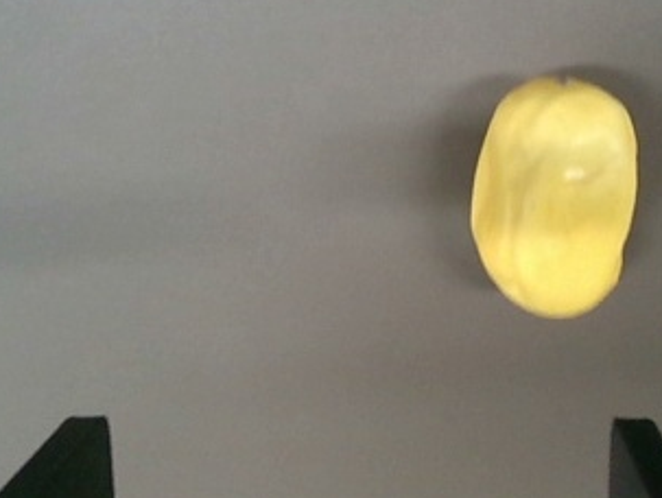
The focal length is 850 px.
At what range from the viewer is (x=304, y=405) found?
391mm

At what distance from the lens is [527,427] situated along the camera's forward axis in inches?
14.90

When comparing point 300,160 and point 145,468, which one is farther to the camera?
point 145,468

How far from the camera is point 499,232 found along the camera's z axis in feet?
0.98

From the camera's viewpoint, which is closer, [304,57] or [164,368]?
[304,57]

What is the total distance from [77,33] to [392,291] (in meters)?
0.16

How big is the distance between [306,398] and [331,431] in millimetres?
20

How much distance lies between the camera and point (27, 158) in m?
0.36

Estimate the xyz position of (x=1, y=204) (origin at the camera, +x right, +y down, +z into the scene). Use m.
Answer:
(-0.138, -0.020, 0.371)

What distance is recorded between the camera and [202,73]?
1.100ft

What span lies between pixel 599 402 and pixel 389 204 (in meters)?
0.13

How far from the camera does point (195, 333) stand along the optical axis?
384 millimetres

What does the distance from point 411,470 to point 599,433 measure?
8.6 cm

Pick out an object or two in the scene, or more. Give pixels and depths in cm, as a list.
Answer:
- potato (553, 193): 28.2 cm

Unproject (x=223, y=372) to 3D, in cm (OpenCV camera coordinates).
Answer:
(-4.6, 5.4, 39.0)

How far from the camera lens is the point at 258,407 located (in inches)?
15.55

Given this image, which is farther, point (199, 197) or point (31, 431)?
point (31, 431)

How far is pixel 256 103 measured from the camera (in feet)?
1.11
